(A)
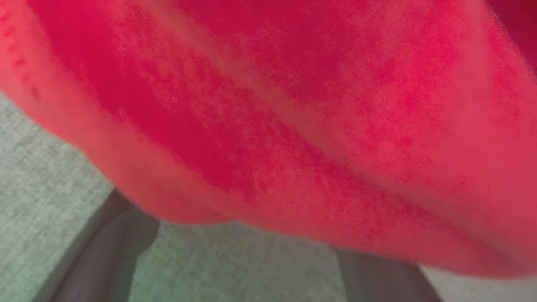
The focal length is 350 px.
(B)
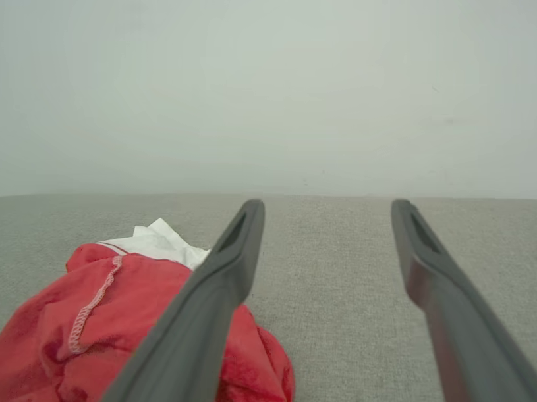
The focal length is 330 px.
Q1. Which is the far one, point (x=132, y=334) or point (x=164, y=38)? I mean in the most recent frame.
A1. point (x=164, y=38)

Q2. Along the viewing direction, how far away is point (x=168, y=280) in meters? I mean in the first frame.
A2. 0.093

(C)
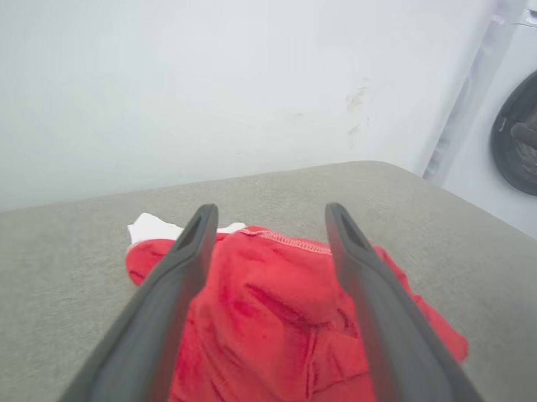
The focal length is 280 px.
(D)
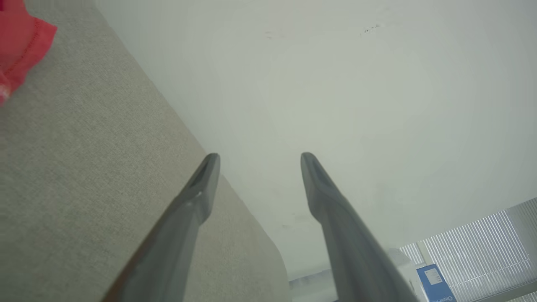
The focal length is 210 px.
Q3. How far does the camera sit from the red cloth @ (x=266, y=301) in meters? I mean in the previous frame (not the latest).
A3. 0.172

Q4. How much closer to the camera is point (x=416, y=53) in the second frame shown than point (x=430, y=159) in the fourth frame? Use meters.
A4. 0.332

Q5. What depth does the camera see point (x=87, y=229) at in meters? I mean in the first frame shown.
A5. 0.069

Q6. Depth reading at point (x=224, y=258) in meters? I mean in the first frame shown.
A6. 0.096

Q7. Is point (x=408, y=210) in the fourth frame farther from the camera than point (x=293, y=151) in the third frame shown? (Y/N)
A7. Y

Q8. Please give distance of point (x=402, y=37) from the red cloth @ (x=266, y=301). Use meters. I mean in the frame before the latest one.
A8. 0.826

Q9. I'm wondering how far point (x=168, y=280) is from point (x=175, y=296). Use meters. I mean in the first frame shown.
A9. 0.005

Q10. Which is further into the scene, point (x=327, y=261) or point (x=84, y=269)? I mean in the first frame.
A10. point (x=327, y=261)

